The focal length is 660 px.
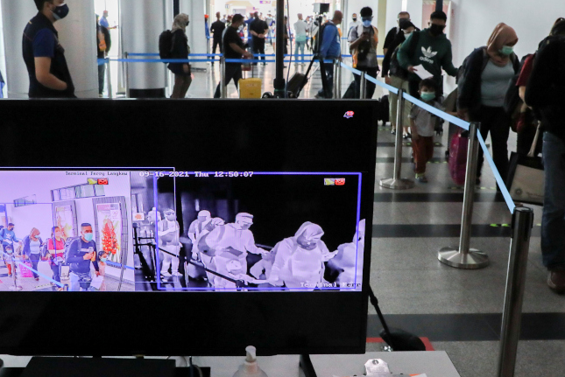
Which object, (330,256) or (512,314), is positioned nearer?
(330,256)

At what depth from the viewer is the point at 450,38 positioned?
12.5 metres

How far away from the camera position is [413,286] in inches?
166

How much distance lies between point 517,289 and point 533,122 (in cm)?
356

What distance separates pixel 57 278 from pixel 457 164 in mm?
5704

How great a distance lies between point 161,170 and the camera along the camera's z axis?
52.8 inches

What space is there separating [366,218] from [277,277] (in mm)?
229

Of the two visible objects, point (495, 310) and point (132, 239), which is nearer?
point (132, 239)

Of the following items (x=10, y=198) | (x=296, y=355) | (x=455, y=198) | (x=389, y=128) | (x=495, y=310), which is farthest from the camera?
(x=389, y=128)

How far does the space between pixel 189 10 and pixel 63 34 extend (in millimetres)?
12653

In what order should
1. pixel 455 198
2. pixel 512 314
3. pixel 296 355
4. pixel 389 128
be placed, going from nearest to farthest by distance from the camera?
pixel 296 355, pixel 512 314, pixel 455 198, pixel 389 128

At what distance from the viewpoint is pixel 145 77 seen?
12342 millimetres

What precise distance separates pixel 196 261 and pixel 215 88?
47.5 ft

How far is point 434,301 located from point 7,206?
10.2ft

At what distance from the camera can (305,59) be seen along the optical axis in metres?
20.8

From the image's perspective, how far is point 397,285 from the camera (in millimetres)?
4228

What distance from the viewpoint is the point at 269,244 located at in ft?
4.59

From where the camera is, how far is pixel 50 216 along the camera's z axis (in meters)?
1.36

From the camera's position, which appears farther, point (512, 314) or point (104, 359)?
point (512, 314)

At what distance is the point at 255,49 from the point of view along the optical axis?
17.3m

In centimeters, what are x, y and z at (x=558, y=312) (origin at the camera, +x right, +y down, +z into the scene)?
(158, 71, 383)

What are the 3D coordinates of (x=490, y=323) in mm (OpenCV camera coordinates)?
(1157, 748, 3703)

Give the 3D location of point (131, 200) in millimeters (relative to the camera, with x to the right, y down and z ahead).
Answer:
(-308, 25, 1353)
